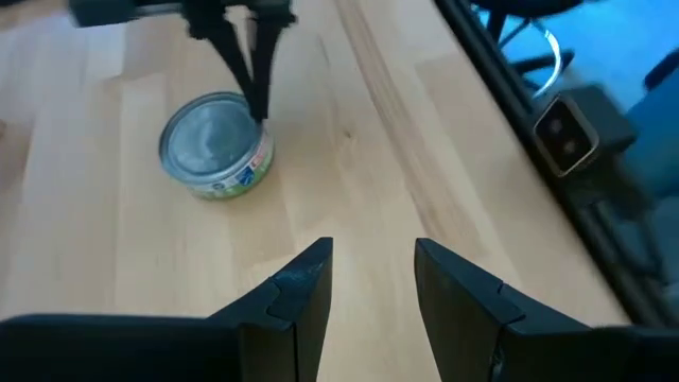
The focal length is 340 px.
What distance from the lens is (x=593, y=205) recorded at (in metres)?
0.23

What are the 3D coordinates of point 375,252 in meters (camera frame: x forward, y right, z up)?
(0.243, 0.023, -0.041)

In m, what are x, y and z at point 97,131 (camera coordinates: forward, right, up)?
(0.328, -0.236, 0.061)

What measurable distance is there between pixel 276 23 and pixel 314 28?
0.412 ft

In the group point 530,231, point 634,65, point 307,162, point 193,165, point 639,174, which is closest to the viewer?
point 639,174

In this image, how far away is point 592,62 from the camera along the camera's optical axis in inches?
44.76

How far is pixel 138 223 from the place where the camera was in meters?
0.28

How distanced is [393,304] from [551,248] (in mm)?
113

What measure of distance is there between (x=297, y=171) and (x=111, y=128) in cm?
19.6

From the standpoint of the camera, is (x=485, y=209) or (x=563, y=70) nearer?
(x=485, y=209)

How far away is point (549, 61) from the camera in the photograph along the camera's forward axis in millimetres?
1122

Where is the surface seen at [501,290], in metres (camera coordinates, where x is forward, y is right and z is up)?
(0.070, 0.032, -0.019)

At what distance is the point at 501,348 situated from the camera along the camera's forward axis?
5.6 centimetres

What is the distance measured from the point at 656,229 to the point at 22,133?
0.53 metres

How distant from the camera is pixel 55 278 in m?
0.27

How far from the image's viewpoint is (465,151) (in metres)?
0.27

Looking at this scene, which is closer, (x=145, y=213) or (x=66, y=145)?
(x=145, y=213)

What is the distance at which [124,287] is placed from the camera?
25.7 centimetres

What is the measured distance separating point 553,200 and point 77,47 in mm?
503

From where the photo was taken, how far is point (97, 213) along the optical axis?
0.946 feet

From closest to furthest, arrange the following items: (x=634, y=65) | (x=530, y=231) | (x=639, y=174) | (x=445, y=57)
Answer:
1. (x=639, y=174)
2. (x=530, y=231)
3. (x=445, y=57)
4. (x=634, y=65)

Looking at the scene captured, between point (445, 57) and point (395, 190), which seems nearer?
point (395, 190)

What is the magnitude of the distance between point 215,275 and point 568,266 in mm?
243
